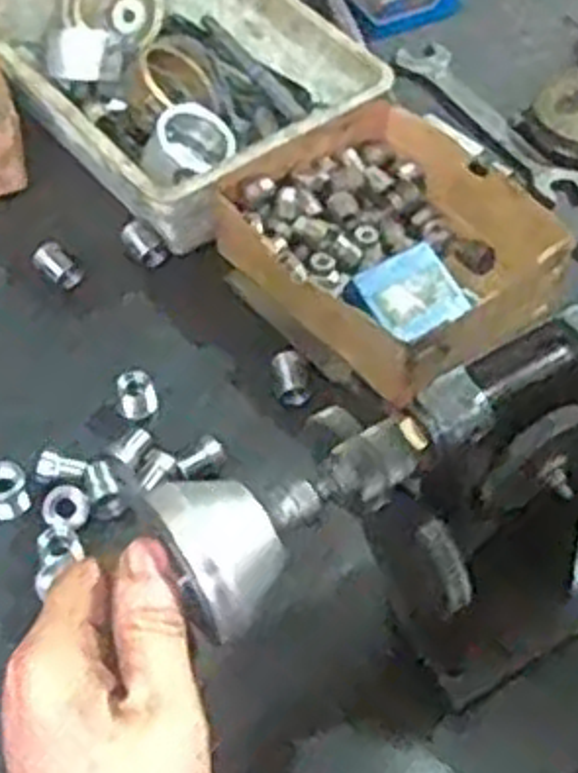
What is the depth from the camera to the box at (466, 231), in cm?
63.3
